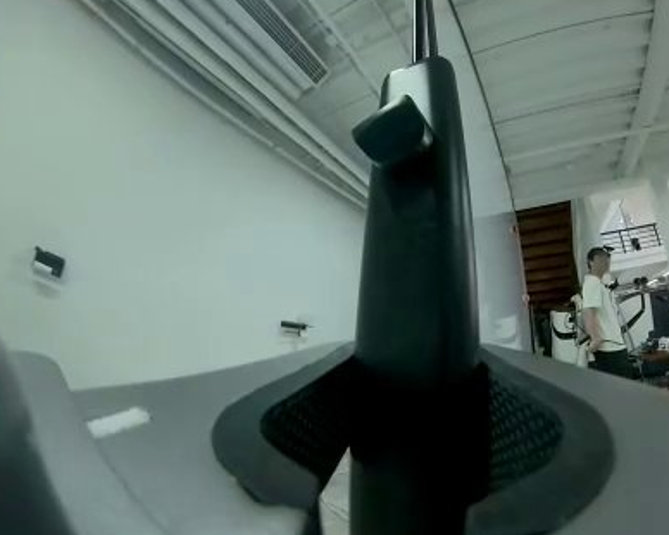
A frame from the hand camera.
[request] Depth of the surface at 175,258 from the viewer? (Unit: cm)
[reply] Around 157.1 centimetres
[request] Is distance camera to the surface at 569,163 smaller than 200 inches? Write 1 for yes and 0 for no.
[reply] 1
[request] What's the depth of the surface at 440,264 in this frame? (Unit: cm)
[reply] Around 7.9 centimetres
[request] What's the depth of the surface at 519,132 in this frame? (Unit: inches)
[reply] Around 67.7 inches
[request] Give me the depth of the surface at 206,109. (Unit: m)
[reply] Around 1.700 metres
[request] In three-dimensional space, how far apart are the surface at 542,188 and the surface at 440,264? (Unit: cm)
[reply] Around 345.7 centimetres
